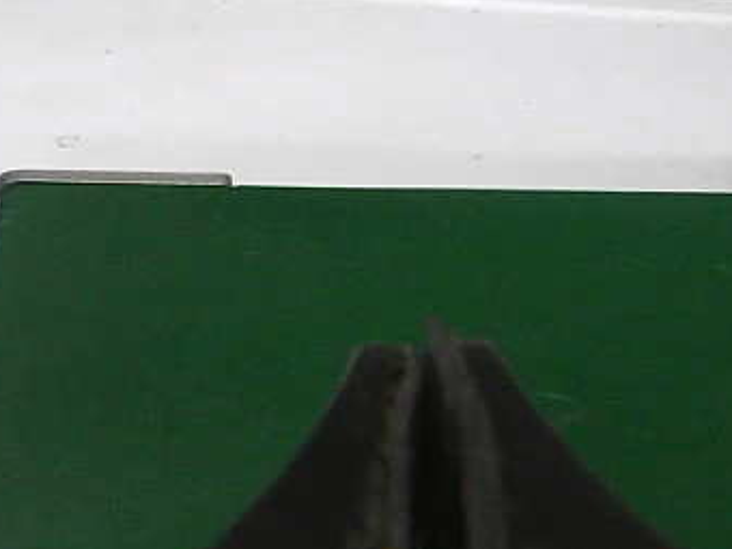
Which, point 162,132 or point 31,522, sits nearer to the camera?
point 31,522

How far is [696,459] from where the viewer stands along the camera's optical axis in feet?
1.082

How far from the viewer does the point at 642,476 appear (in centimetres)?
32.6

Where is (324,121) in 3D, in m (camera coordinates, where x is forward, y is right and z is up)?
(0.479, -0.019, 0.070)

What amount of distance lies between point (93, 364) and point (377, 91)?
21.5 centimetres

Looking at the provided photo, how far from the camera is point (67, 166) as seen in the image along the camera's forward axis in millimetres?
454

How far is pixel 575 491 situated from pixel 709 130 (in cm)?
45.1

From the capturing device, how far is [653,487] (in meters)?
0.324

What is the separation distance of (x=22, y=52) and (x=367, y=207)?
0.210m

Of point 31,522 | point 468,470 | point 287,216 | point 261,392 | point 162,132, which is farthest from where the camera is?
point 162,132

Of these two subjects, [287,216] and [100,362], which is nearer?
[100,362]

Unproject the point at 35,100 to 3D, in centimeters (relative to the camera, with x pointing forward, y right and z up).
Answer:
(47.2, -14.6, 7.8)

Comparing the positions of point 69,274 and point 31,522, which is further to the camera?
point 69,274

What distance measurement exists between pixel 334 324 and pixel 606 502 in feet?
0.884

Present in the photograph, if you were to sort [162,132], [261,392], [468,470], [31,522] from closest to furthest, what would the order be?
[468,470]
[31,522]
[261,392]
[162,132]

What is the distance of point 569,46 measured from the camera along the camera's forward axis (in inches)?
20.43

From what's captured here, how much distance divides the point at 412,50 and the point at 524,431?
1.427ft

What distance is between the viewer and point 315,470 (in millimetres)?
84

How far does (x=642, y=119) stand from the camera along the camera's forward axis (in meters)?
0.496

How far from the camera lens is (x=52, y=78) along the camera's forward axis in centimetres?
47.9

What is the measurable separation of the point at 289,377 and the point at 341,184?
146 mm

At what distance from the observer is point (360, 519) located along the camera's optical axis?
0.245ft

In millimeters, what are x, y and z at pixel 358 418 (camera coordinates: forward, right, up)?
(93, -1, -12)
